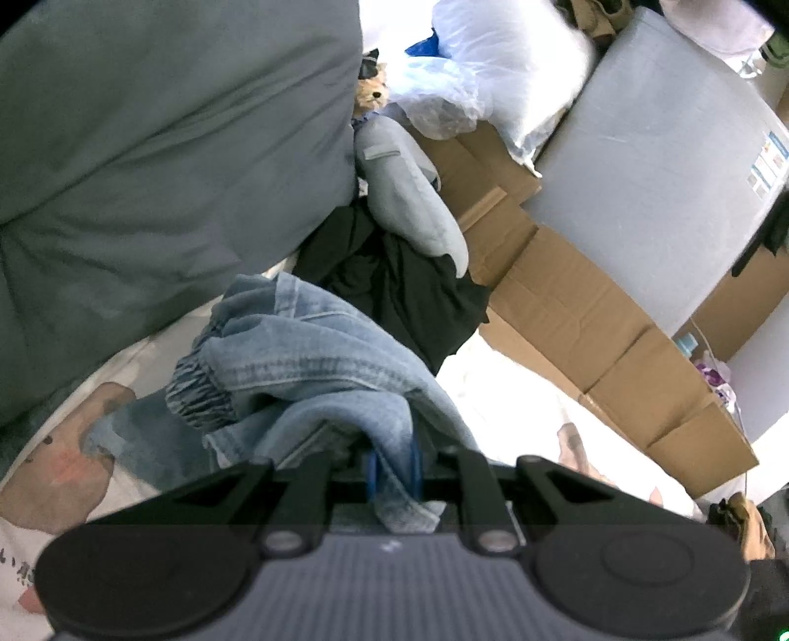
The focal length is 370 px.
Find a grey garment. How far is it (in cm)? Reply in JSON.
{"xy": [410, 197], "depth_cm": 47.5}
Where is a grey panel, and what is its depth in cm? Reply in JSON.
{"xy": [657, 183], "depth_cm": 50.1}
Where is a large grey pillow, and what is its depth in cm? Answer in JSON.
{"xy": [163, 161], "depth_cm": 25.4}
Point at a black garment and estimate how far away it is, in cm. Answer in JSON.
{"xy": [410, 281], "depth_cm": 47.1}
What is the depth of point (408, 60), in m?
0.546
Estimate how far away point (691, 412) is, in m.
0.561
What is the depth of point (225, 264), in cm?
38.4
